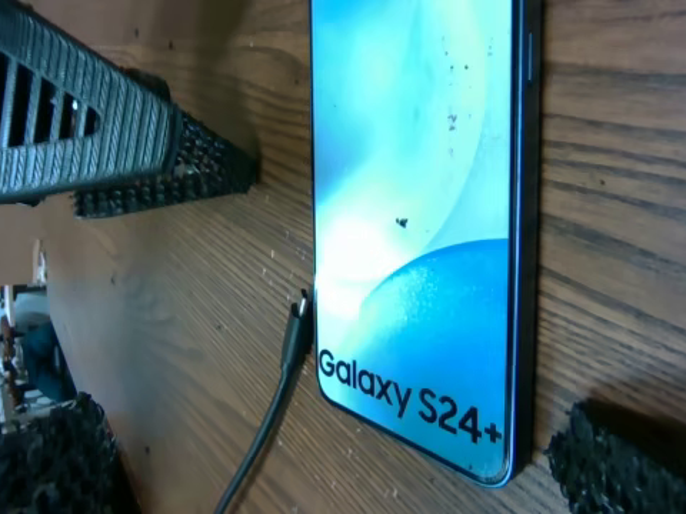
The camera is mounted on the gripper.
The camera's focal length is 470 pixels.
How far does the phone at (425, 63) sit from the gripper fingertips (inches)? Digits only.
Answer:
3.4
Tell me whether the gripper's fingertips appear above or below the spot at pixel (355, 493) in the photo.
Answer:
above
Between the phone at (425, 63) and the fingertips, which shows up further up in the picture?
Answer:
the phone at (425, 63)
